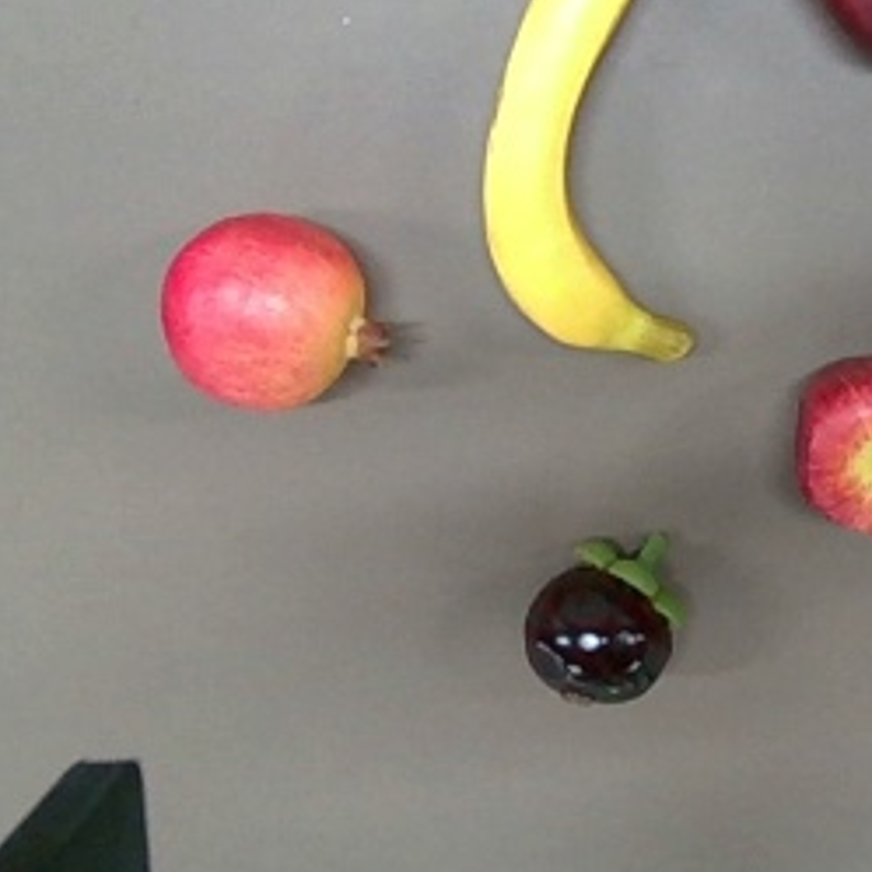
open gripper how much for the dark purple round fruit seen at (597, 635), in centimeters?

5.7 centimeters.

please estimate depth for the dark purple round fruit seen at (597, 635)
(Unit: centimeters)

54.4 centimeters.

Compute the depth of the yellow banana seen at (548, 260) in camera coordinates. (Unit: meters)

0.533 meters.

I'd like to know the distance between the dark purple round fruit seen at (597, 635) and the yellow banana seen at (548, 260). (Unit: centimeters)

15.2 centimeters.

